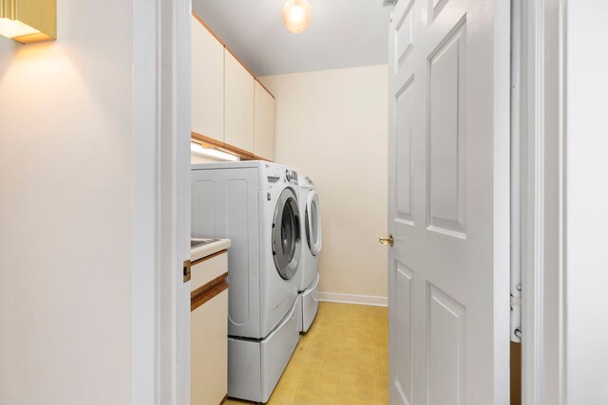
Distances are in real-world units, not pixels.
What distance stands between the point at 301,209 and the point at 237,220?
0.70 m

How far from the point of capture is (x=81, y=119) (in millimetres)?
598

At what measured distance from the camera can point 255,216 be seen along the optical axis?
1.42m

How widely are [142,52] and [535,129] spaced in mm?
775

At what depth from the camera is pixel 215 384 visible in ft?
4.04

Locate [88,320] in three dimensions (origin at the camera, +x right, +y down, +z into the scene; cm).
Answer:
(-50, 27, 60)

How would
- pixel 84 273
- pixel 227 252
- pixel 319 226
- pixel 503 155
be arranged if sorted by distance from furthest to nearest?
pixel 319 226, pixel 227 252, pixel 84 273, pixel 503 155

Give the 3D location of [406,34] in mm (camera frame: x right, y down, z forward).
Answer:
(403, -663, 1028)

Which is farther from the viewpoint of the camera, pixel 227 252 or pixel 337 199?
pixel 337 199

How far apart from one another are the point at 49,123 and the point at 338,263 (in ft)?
8.41

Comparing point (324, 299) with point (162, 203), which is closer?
point (162, 203)

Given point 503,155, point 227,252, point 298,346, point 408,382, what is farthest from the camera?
point 298,346

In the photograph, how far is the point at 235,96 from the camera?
2.01 metres

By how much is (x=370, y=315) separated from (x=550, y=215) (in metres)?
2.37

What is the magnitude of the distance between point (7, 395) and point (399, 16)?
1.78m

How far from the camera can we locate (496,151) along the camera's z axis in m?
0.52

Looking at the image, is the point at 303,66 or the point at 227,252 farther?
the point at 303,66

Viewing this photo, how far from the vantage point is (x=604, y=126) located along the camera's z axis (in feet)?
1.29

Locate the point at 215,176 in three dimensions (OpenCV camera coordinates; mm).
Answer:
(-503, -145, 1476)

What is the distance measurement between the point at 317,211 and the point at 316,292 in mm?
774

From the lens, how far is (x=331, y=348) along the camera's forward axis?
194 cm

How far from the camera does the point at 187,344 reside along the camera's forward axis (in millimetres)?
652

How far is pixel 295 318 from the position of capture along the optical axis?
1909mm
